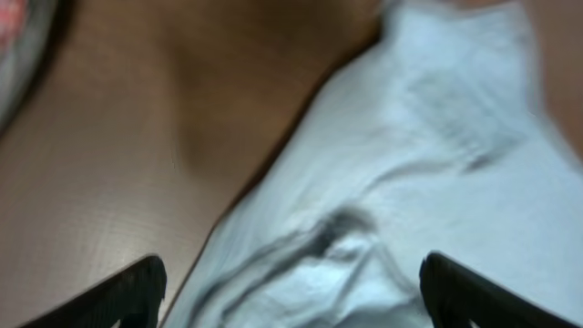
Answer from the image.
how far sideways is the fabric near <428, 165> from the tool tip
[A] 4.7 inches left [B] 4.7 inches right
[B] 4.7 inches right
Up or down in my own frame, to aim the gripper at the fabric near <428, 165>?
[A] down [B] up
[A] down
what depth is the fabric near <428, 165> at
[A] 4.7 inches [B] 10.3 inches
[B] 10.3 inches
